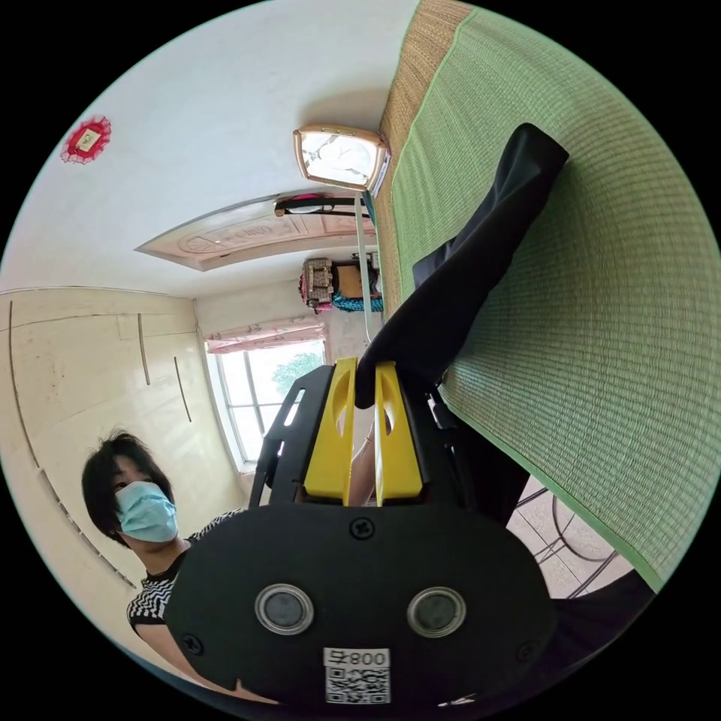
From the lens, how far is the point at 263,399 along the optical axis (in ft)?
11.826

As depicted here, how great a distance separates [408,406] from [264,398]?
3.937 m

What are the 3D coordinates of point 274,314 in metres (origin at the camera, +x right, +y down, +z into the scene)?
(-1.232, -0.806, 2.921)

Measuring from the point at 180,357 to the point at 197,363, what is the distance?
1.432ft

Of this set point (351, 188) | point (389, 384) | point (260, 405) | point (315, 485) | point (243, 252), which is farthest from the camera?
point (260, 405)

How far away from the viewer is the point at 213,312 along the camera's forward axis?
9.299 feet

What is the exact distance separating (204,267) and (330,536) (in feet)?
8.740

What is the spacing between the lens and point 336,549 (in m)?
0.039

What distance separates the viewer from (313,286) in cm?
217.0

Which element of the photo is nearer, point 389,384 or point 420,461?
point 420,461

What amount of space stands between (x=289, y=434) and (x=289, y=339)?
3137 millimetres

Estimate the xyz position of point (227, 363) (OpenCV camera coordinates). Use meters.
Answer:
(-2.348, -0.084, 3.385)

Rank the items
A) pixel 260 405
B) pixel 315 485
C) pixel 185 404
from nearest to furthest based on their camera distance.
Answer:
1. pixel 315 485
2. pixel 185 404
3. pixel 260 405

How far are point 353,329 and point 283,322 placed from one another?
104.4 centimetres

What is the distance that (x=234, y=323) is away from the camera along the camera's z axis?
291.9cm

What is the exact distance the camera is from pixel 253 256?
5.932ft

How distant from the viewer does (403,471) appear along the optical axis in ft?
0.213

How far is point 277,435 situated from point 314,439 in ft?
0.049

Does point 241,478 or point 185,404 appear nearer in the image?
point 185,404

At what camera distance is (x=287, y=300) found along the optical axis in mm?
2873

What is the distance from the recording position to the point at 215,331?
292.8cm

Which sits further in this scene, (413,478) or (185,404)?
(185,404)

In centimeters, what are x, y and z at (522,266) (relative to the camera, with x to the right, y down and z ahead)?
(19.3, -11.8, 18.2)
